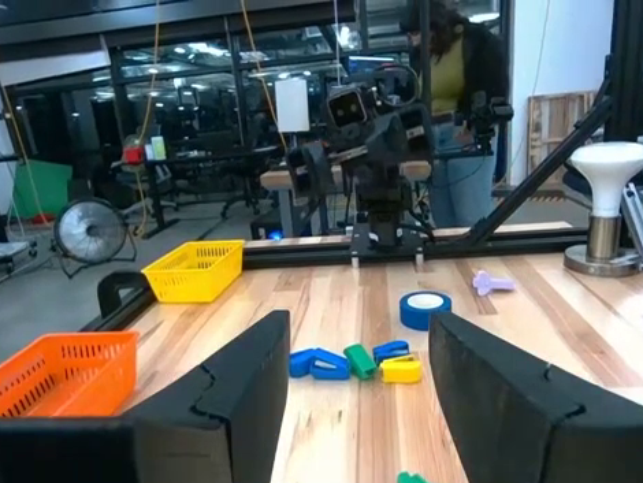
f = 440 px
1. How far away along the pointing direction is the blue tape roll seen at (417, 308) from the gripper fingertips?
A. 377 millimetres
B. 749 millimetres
A.
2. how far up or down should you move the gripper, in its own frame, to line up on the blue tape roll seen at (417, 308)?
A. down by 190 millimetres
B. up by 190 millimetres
A.
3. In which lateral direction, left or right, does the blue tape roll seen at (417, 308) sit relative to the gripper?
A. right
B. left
A.
